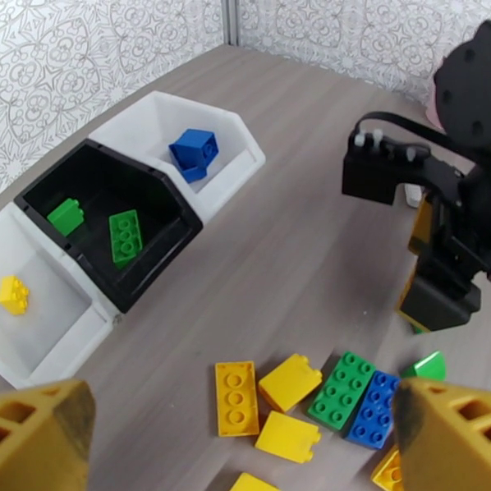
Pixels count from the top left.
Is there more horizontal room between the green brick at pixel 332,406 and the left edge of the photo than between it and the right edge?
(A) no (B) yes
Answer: B
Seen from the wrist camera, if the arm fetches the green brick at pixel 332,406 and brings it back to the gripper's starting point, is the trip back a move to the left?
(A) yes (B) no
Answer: A
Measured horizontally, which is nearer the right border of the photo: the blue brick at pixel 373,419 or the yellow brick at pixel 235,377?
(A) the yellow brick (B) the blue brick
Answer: B
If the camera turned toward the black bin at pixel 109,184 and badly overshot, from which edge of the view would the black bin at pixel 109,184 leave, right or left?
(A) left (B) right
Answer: B
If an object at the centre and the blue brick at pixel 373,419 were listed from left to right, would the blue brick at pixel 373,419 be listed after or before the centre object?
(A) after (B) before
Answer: A
